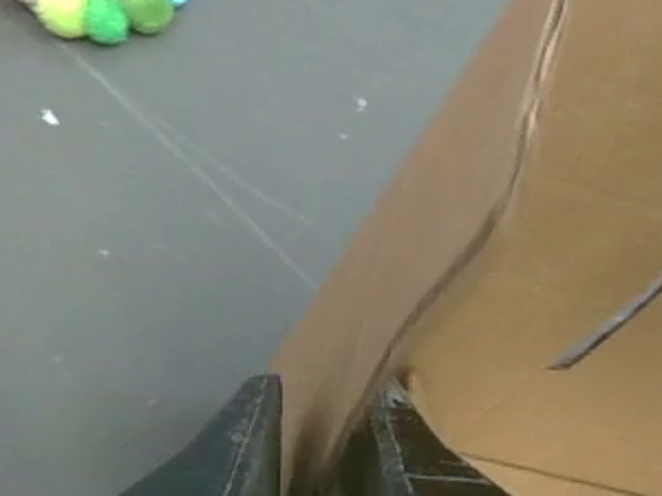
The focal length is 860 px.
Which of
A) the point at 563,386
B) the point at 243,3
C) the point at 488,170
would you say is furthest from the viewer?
the point at 243,3

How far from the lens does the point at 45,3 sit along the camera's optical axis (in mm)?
282

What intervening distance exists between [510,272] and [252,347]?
99 mm

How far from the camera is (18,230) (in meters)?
0.251

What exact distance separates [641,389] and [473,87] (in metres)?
0.123

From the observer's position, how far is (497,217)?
0.379 ft

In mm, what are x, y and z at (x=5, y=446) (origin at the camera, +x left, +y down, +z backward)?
(84, 51, -218)

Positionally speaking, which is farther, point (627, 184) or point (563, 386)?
point (563, 386)

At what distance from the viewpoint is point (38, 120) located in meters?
0.273

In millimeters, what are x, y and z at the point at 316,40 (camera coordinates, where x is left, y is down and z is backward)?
(6, -79, -334)

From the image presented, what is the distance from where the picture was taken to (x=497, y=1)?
0.386 meters

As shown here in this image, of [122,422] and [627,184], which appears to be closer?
[627,184]

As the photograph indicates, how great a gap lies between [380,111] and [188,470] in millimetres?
242

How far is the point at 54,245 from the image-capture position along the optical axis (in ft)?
0.828

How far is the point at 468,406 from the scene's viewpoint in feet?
0.750

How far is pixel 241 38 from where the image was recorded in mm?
321

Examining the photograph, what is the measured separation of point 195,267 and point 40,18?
0.327 feet

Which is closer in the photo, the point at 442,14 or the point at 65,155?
the point at 65,155

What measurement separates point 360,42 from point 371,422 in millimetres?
243

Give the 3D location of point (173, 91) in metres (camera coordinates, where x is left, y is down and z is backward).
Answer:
(0.054, -0.054, -0.298)

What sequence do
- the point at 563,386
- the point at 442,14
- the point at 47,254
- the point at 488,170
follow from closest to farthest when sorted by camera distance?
the point at 488,170
the point at 563,386
the point at 47,254
the point at 442,14

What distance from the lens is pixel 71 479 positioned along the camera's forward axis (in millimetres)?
219

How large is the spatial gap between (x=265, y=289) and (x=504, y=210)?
161mm
